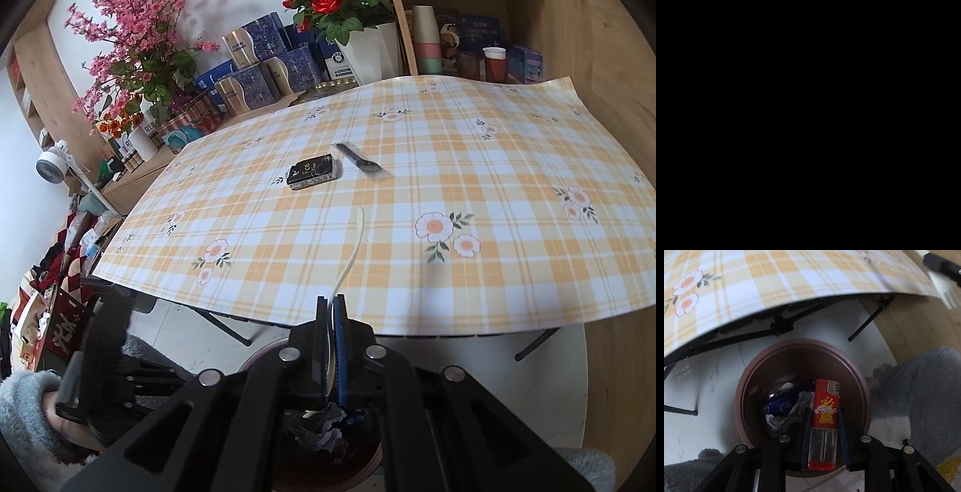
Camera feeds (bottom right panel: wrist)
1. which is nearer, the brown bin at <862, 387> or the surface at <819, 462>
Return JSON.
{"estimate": "surface at <819, 462>"}
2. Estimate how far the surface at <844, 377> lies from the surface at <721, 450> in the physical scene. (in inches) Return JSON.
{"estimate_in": 21.6}
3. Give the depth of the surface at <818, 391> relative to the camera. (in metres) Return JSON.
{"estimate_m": 0.132}
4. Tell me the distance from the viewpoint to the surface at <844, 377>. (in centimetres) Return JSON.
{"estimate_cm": 32.3}
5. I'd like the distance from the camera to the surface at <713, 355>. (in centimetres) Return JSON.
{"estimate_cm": 52.8}
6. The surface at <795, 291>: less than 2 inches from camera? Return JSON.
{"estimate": false}
